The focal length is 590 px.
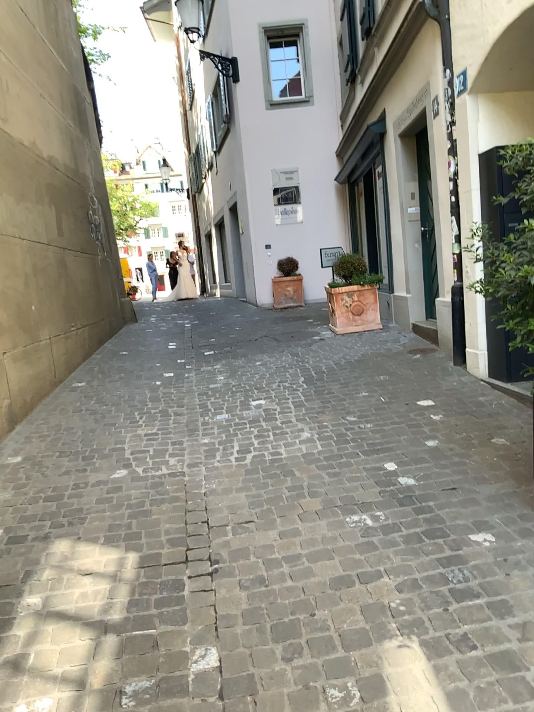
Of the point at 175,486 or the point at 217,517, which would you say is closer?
the point at 217,517

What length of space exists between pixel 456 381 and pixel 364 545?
96.5 inches

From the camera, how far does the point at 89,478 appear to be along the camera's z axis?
3412 mm

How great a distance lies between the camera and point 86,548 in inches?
104

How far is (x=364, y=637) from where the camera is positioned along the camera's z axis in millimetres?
1954

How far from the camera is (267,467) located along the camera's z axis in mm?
3381

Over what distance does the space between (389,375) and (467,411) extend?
1.13 metres

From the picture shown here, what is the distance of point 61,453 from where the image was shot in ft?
12.6

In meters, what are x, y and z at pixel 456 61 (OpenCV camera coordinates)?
(1.40, -2.18, 4.43)

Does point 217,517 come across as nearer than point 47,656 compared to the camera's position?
No

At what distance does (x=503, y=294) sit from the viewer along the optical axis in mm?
2389

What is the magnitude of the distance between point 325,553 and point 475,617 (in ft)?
2.17

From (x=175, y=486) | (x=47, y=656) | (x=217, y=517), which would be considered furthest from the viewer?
(x=175, y=486)

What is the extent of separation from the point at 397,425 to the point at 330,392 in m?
0.95

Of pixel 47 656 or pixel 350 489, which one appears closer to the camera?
pixel 47 656

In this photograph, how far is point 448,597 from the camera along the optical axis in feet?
6.84

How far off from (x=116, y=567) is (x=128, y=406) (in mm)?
2444

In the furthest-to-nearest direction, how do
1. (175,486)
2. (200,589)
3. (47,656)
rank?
(175,486)
(200,589)
(47,656)

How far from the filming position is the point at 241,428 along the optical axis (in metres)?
4.06

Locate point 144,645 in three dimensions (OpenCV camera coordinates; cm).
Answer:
(-42, 99, 202)

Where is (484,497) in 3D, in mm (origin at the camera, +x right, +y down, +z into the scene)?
(998, 665, 2742)

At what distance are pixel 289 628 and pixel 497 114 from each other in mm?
3958

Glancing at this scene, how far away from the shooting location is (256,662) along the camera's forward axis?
1.90m
